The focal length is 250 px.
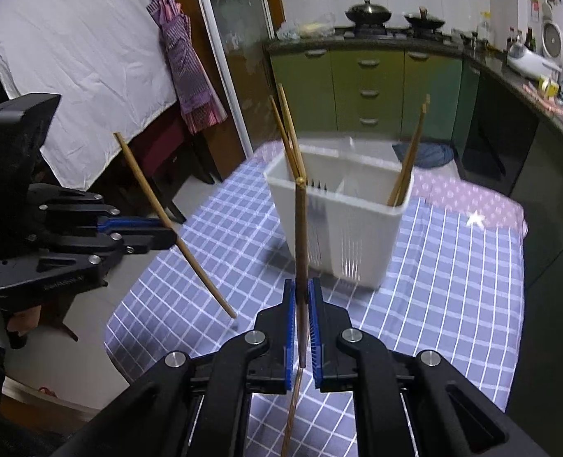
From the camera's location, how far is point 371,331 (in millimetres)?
279

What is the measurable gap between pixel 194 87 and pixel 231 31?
1.220ft

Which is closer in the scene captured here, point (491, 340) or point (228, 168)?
point (491, 340)

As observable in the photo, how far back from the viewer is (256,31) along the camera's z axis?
1.25 meters

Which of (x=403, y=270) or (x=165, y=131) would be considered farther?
(x=165, y=131)

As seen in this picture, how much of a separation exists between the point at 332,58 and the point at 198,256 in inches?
59.57

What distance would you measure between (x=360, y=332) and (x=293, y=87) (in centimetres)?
180.1

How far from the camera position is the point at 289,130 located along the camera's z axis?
10.42 inches

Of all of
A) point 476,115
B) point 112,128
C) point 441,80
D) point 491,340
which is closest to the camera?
point 491,340

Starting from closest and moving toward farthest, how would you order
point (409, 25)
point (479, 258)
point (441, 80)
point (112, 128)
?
point (479, 258)
point (112, 128)
point (441, 80)
point (409, 25)

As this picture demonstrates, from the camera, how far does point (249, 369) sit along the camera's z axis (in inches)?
2.73

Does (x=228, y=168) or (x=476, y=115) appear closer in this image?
(x=476, y=115)

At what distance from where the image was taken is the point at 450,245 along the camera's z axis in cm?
32.5

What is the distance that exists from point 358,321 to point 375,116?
65.66 inches

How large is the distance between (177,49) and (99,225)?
1176 mm

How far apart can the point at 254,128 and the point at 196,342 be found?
1.36 meters

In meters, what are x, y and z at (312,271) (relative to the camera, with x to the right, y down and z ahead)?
(0.044, 0.061, 0.354)

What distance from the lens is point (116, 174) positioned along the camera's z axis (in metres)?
1.33

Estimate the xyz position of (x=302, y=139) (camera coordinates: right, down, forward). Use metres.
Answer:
(0.161, -0.704, 1.926)

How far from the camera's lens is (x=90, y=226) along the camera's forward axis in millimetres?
154

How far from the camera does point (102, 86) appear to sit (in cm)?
71.1

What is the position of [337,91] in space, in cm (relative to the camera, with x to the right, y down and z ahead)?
(36.6, -92.9, 150.1)

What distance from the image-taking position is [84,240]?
122 millimetres
